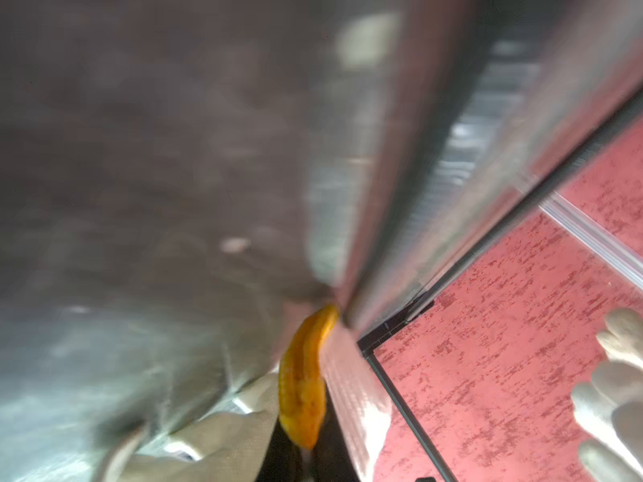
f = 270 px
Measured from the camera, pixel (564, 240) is 68cm away.
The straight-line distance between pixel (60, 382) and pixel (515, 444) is 77cm.
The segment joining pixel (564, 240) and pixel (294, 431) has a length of 85cm.
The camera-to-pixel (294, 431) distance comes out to 7cm.
